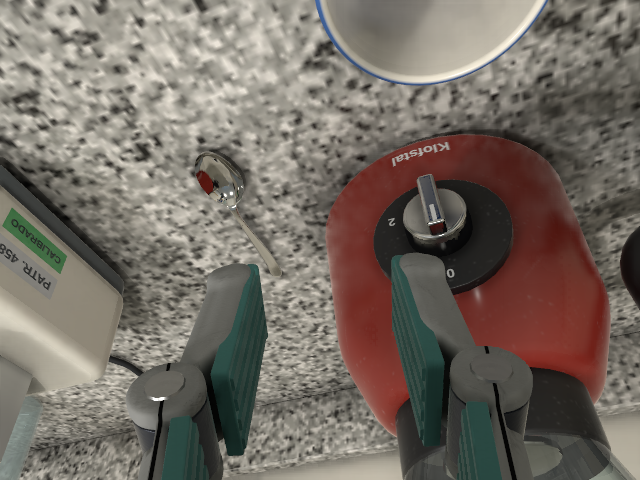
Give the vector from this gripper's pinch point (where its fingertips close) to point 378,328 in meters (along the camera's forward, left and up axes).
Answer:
(0.141, -0.029, -0.024)

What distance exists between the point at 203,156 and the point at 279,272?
0.129m

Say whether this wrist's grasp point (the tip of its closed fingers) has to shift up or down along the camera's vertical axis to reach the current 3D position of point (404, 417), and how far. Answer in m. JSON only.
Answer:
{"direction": "down", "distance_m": 0.069}

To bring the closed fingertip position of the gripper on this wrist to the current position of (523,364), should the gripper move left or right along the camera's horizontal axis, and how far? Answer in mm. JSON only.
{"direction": "right", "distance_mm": 36}

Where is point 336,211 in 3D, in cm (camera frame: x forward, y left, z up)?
(34.7, -1.1, 1.9)

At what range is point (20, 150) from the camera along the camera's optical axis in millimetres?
330

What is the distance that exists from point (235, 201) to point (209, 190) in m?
0.019

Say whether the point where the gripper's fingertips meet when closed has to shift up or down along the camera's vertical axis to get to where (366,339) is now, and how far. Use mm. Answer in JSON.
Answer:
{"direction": "down", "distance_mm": 31}

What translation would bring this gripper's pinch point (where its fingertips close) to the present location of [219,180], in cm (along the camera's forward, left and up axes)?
(21.6, 6.9, 6.2)

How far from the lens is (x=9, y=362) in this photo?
344 millimetres

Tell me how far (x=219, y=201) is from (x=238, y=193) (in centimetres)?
1.4

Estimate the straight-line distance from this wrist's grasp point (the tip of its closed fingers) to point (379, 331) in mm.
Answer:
146

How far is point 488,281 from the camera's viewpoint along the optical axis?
0.834 ft

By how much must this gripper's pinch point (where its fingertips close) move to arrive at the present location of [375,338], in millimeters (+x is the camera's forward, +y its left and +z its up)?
(143, -27, -30)

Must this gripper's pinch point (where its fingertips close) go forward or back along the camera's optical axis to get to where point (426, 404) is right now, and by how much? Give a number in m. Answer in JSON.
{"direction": "back", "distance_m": 0.027}

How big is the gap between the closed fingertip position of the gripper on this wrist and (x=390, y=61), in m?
0.114

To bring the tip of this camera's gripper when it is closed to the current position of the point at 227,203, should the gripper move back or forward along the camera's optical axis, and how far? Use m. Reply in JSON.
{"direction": "forward", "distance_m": 0.221}

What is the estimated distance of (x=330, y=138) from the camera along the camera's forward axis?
1.085 feet

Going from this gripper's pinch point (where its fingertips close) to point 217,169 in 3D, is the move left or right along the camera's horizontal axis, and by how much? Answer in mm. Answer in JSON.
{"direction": "left", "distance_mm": 69}

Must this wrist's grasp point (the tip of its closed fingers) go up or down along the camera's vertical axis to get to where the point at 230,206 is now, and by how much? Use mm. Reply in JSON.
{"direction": "up", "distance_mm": 45}
